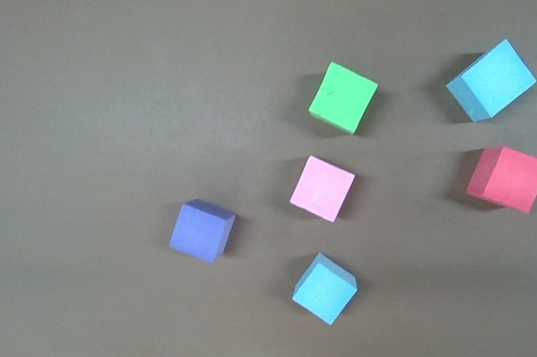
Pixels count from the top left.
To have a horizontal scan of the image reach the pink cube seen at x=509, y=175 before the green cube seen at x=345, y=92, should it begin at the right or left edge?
Right
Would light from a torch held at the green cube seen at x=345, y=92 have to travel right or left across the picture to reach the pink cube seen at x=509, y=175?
Right
